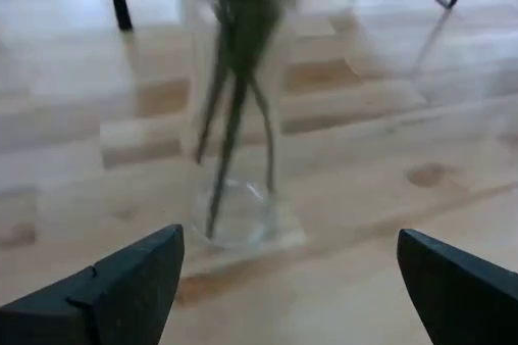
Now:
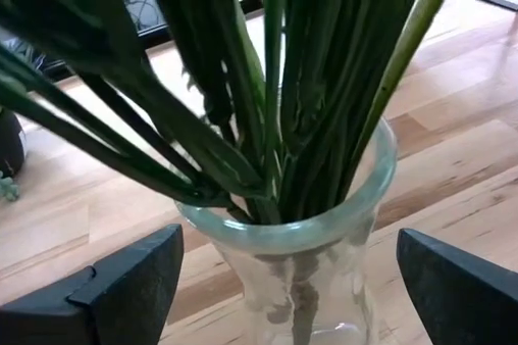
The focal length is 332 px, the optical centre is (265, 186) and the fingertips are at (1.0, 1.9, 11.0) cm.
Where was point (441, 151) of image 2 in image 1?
[360, 91]
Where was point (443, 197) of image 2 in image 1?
[352, 122]
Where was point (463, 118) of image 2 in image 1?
[384, 73]
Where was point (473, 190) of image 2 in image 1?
[374, 122]
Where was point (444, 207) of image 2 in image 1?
[352, 128]
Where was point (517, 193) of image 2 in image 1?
[404, 130]
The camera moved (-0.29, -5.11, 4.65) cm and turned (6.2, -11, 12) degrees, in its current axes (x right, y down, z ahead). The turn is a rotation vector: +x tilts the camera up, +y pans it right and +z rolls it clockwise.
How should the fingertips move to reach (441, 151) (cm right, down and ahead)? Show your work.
In image 1: (360, 91)
Lens distortion: small
Corrected for the turn = (360, 91) rotated by (-6.2, 11, -12) degrees = (410, 98)
Shift in y = 98 - 151 = -53 px
Pixels from centre = 98 - 186 = -88 px
Depth = (focal length * move down - pixels from centre * move ahead) / shift = (332 * (-5.11) - (-88) * 4.65) / (-53) = (-1696.52 - (-409.2)) / (-53) = -1287.32 / (-53) = 24.3 cm
Right of the camera = (x - centre x) * depth / focal length = (441 - 265) * 24.3 / 332 = 12.9 cm
Down from the camera = (y - centre y) * depth / focal length = (151 - 186) * 24.3 / 332 = -2.6 cm
Offset = (right, down, depth) - fingertips = (12.9, -2.6, 24.3) - (1.0, 1.9, 11.0) = (11.9, -4.5, 13.3) cm
Between the fingers? no
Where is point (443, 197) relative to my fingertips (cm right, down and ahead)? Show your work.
In image 1: (352, 122)
Lens distortion: small
Corrected for the turn = (352, 122) rotated by (-6.2, 11, -12) degrees = (409, 131)
Shift in y = 131 - 197 = -66 px
Pixels from centre = 131 - 186 = -55 px
Depth = (focal length * move down - pixels from centre * move ahead) / shift = (332 * (-5.11) - (-55) * 4.65) / (-66) = (-1696.52 - (-255.75)) / (-66) = -1440.77 / (-66) = 21.8 cm
Right of the camera = (x - centre x) * depth / focal length = (443 - 265) * 21.8 / 332 = 11.7 cm
Down from the camera = (y - centre y) * depth / focal length = (197 - 186) * 21.8 / 332 = 0.7 cm
Offset = (right, down, depth) - fingertips = (11.7, 0.7, 21.8) - (1.0, 1.9, 11.0) = (10.7, -1.2, 10.8) cm
Between the fingers? no
